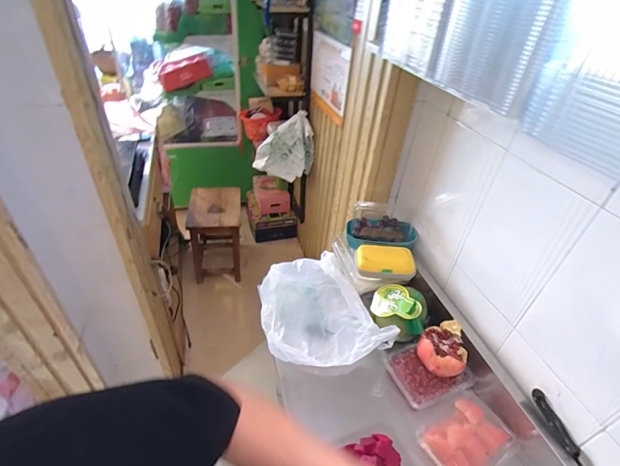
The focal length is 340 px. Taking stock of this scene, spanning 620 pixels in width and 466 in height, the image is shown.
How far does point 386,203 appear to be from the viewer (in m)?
1.060

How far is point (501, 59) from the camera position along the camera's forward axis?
39.8 cm

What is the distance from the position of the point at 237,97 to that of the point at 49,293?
1.765 m

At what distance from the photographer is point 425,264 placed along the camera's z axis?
996 millimetres

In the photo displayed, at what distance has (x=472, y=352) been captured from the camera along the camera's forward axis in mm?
813

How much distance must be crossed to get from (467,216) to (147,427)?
763 mm

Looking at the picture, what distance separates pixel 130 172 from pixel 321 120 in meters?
0.904

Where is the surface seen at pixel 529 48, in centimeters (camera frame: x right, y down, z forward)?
(23.5, -19.7, 36.3)

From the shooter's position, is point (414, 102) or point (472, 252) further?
point (414, 102)

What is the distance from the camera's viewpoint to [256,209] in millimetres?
2360

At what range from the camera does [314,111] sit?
1719mm

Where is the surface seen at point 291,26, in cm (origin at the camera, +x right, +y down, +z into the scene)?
(-9.4, -102.9, 169.8)

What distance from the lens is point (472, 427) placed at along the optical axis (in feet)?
2.215

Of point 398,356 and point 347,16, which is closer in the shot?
point 398,356

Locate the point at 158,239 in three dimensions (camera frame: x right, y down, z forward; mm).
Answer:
(-589, 26, 1325)

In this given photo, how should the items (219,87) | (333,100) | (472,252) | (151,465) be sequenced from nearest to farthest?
(151,465) < (472,252) < (333,100) < (219,87)

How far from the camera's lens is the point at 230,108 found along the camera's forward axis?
2.318 m

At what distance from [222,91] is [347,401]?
1.999m

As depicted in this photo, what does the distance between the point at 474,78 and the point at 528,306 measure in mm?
465

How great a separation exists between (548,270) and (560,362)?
6.52 inches

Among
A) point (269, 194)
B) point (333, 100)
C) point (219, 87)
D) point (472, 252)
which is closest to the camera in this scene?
point (472, 252)

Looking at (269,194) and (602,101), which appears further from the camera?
(269,194)

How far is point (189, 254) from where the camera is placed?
2.150 metres
